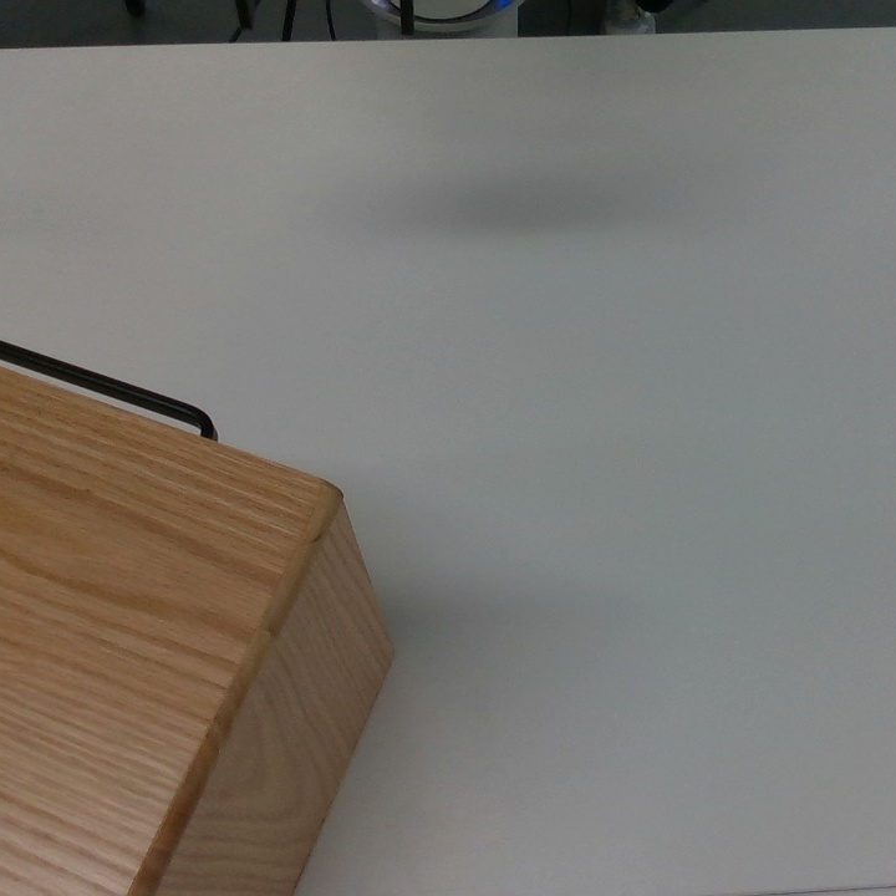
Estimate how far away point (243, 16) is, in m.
0.637
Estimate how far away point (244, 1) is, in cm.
62.9
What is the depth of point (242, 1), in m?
0.627
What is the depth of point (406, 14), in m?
0.637
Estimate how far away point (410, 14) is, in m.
0.643
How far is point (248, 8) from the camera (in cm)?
63.7
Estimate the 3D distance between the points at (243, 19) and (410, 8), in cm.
9.6
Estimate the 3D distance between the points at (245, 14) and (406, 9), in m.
0.092
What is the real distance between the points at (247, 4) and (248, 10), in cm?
0.4
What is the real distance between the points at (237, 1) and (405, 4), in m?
0.095
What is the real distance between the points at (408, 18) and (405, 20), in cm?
0.3
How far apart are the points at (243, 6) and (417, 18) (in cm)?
9.9
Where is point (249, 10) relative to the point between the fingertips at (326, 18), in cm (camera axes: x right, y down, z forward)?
-4.3, 0.0, -1.0
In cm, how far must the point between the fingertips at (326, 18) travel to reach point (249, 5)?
4.4
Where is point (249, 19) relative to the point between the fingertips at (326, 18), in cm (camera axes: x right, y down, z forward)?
-4.3, 0.4, -1.0
